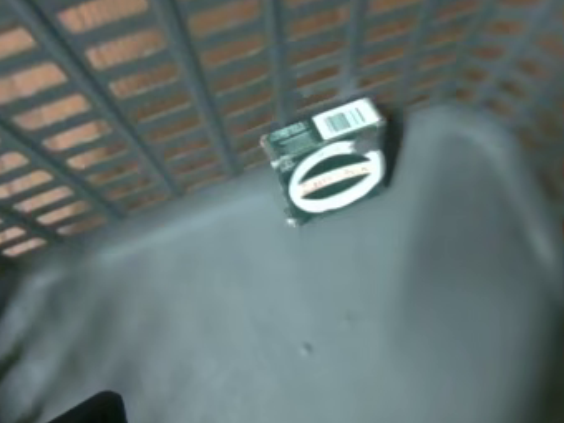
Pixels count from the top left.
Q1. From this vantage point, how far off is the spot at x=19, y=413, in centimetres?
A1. Somewhere near 32.9 centimetres.

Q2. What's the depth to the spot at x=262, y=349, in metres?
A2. Close to 0.330 metres.

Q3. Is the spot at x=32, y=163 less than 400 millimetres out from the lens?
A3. yes

